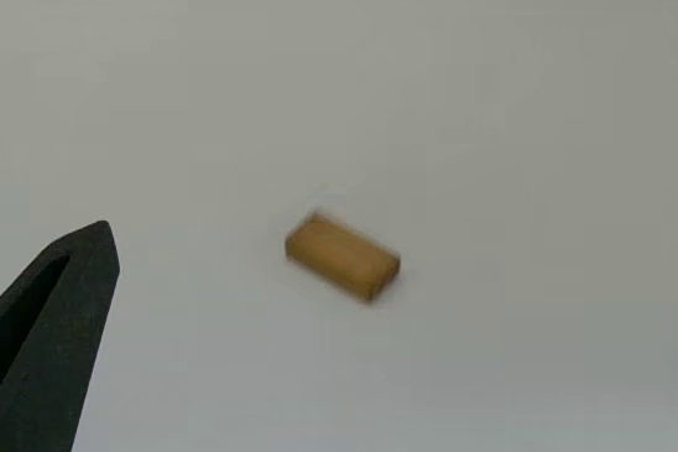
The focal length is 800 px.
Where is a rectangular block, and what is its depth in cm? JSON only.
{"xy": [360, 268], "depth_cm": 40.9}
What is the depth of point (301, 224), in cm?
44.9
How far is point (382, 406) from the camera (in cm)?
37.2
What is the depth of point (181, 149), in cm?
49.2
